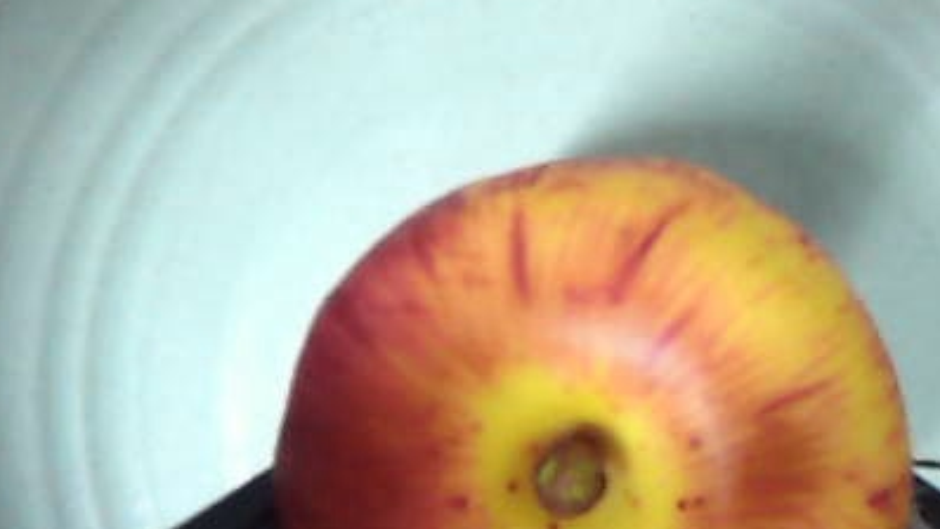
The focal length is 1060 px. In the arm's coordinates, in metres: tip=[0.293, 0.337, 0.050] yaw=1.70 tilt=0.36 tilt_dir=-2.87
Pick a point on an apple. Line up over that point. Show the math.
Apple: pixel (589, 471)
Where the gripper would land: (594, 483)
Error right in the image: about 0.001 m
Error up in the image: about 0.008 m
Image right, in the arm's axes = (cos(yaw), sin(yaw)) = (cos(1.70), sin(1.70)) = (-0.129, 0.992)
Image up, in the arm's axes = (-sin(yaw), cos(yaw)) = (-0.992, -0.129)
Move = error right * image right + error up * image up = 0.001 * (-0.129, 0.992) + 0.008 * (-0.992, -0.129) = (-0.008, 0.000) m
New position = tip + move = (0.293, 0.337) + (-0.008, 0.000) = (0.285, 0.337) m
Length of the move = sqrt((-0.008)^2 + 0.000^2) = 0.008 m
Lined up before moving (within 0.02 m)? 0.008 < 0.02, so yes
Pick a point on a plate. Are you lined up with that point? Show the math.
Plate: pixel (128, 69)
Where the gripper would land: (594, 483)
Error right in the image: about -0.071 m
Error up in the image: about 0.055 m
Image right, in the arm's axes = (cos(yaw), sin(yaw)) = (cos(1.70), sin(1.70)) = (-0.129, 0.992)
Image up, in the arm's axes = (-sin(yaw), cos(yaw)) = (-0.992, -0.129)
Move = error right * image right + error up * image up = -0.071 * (-0.129, 0.992) + 0.055 * (-0.992, -0.129) = (-0.045, -0.078) m
New position = tip + move = (0.293, 0.337) + (-0.045, -0.078) = (0.248, 0.259) m
Length of the move = sqrt((-0.045)^2 + (-0.078)^2) = 0.090 m
Lined up (within 0.02 m)? 0.090 >= 0.02, so no
